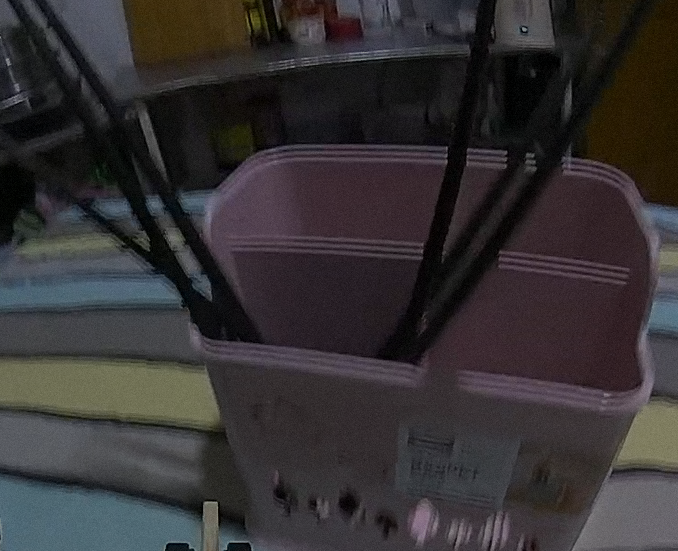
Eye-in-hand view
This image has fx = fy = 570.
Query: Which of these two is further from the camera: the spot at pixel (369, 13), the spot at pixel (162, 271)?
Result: The spot at pixel (369, 13)
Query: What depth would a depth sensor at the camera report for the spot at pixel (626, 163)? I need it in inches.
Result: 60.1 inches
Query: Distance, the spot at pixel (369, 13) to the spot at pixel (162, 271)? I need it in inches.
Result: 61.5 inches
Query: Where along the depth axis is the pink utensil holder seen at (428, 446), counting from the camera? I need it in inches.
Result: 6.8 inches
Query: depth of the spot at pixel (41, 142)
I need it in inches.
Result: 42.8 inches
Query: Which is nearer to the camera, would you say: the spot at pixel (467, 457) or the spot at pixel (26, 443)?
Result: The spot at pixel (467, 457)
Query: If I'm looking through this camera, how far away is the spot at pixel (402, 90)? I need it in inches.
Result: 64.0 inches
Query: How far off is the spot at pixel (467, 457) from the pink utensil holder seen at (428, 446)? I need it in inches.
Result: 0.5 inches
